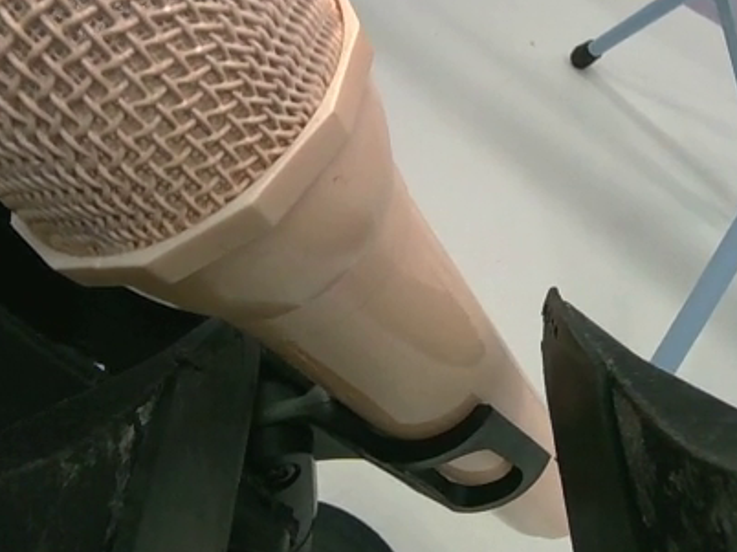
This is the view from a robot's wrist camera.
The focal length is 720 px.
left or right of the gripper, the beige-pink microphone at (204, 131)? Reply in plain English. To bring the tool in line with the beige-pink microphone at (204, 131), nudge it left.
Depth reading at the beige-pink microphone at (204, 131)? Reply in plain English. The camera is separated from the beige-pink microphone at (204, 131) by 76 mm.
